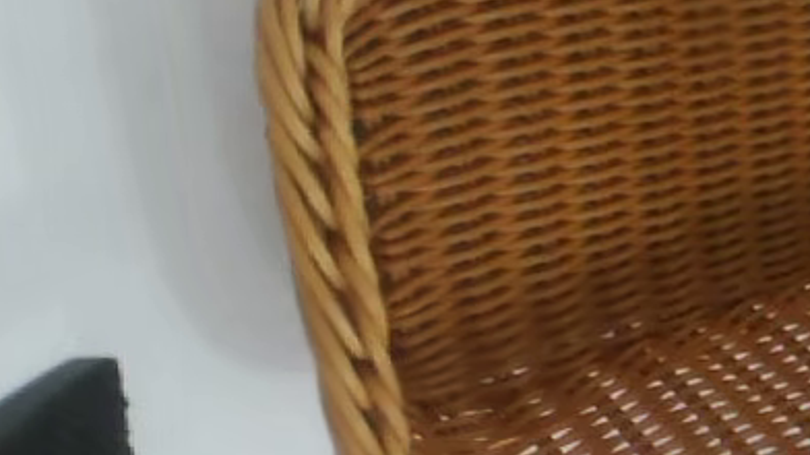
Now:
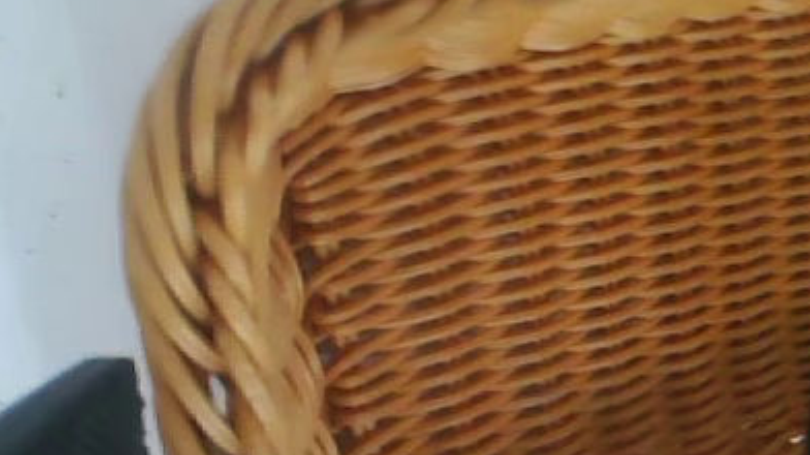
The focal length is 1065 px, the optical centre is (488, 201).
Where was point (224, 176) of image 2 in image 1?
[325, 12]
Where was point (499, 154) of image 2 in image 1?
[510, 48]
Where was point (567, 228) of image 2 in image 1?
[565, 114]
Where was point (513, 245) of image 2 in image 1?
[521, 126]
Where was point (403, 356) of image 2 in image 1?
[431, 216]
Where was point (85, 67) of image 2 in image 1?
out of view
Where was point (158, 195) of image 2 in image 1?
[279, 24]
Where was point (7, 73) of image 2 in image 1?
out of view
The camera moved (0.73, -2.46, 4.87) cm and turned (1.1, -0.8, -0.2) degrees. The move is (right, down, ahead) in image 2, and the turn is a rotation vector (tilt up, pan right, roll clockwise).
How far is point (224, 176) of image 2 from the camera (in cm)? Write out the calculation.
Match in image 1: (325, 12)
Lens distortion: small
Without the rotation = (325, 12) rotated by (-1.1, 0.8, 0.2) degrees = (341, 33)
Parallax in y = 33 − 176 = -143 px
Pixels from centre = 33 − 201 = -168 px
Depth = (focal length × move down − pixels from centre × move ahead) ÷ parallax = (1065 × (-2.46) − (-168) × 4.87) ÷ (-143) = (-2619.9 − (-818.16)) ÷ (-143) = -1801.74 ÷ (-143) = 12.6 cm
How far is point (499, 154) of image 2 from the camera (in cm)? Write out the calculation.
Match in image 1: (510, 48)
Lens distortion: small
Without the rotation = (510, 48) rotated by (-1.1, 0.8, 0.2) degrees = (525, 69)
Parallax in y = 69 − 154 = -85 px
Pixels from centre = 69 − 201 = -132 px
Depth = (focal length × move down − pixels from centre × move ahead) ÷ parallax = (1065 × (-2.46) − (-132) × 4.87) ÷ (-85) = (-2619.9 − (-642.84)) ÷ (-85) = -1977.06 ÷ (-85) = 23.3 cm
